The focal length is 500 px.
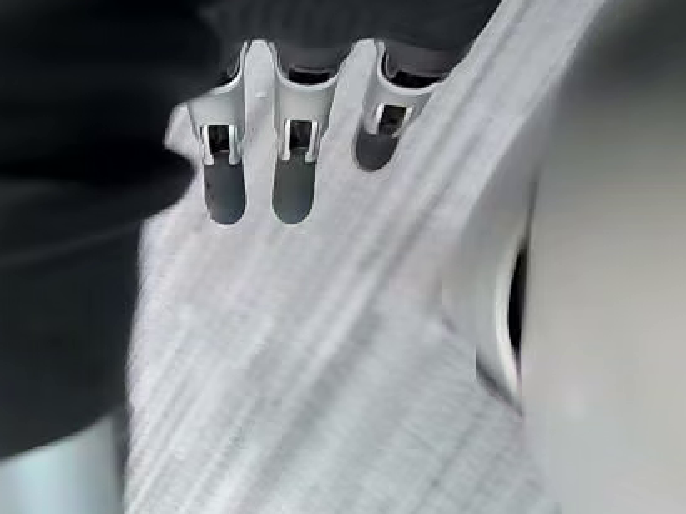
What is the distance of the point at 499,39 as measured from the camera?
60.0cm

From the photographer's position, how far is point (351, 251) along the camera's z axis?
0.629 metres

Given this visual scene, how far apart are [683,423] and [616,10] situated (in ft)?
0.286

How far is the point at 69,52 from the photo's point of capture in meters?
0.041

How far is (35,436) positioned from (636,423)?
11.3 cm

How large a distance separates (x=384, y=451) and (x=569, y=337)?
501 millimetres

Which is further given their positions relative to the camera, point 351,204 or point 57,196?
point 351,204

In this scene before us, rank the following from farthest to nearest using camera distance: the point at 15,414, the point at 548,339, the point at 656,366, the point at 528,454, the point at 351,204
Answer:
the point at 351,204, the point at 528,454, the point at 548,339, the point at 656,366, the point at 15,414

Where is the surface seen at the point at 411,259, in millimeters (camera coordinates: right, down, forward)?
(77, 3, 603)

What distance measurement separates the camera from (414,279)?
0.598m

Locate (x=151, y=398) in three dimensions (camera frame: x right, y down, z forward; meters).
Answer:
(-0.276, 0.204, 0.704)

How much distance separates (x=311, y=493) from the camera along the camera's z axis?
607mm

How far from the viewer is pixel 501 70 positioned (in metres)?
0.594

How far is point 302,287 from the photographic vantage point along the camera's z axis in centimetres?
64.5

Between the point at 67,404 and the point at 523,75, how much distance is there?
0.622 m

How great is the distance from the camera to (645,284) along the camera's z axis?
0.351 feet

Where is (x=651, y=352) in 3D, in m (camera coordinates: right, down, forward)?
(0.059, 0.018, 0.108)

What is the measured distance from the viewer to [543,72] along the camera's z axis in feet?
1.899

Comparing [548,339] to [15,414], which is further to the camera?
[548,339]

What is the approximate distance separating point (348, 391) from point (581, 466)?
1.617ft

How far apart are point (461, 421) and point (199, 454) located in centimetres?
34.1

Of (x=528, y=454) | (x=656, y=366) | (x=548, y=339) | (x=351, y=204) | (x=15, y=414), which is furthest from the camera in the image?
(x=351, y=204)

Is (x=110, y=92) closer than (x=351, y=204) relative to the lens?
Yes
